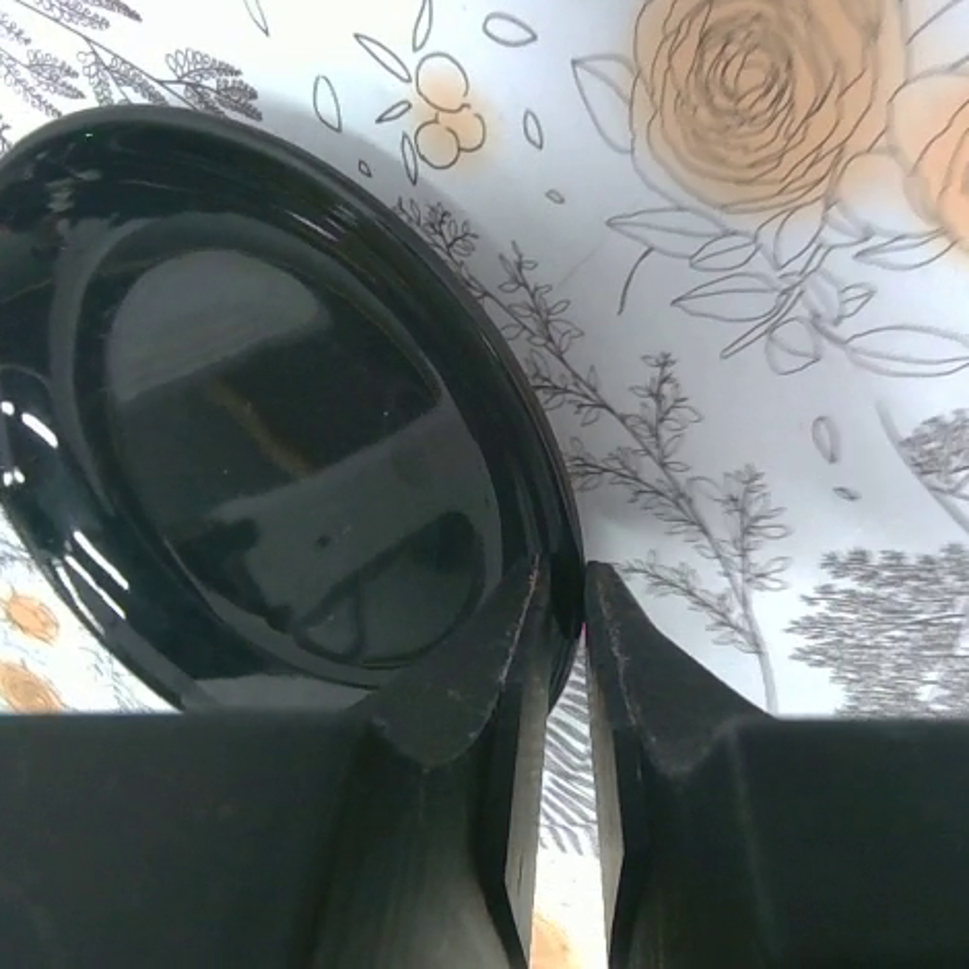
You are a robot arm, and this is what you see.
Only counting the approach direction, the black glossy plate near (x=266, y=448) is forward of the fingertip plane by 3 centimeters.
The side of the gripper that the black glossy plate near (x=266, y=448) is on is the left.
